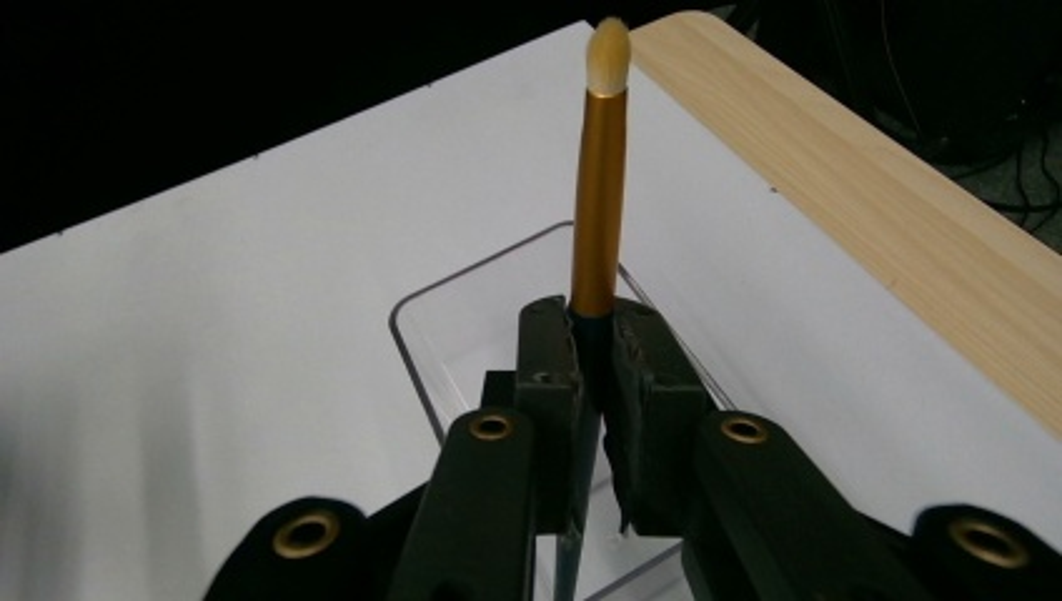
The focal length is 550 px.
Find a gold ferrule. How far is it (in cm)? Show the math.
Location: (602, 151)
Endpoints: (590, 317), (607, 100)
Span in pixels = √((607 − 590)² + (317 − 100)²) = 218 px
Physical span ≈ 3.5 cm
Depth = focal length × physical span ÷ span in pixels = 550 × 3.5 ÷ 218 = 8.8 cm
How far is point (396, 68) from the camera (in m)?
0.74
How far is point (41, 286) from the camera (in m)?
0.31
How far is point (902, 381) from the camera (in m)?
0.22
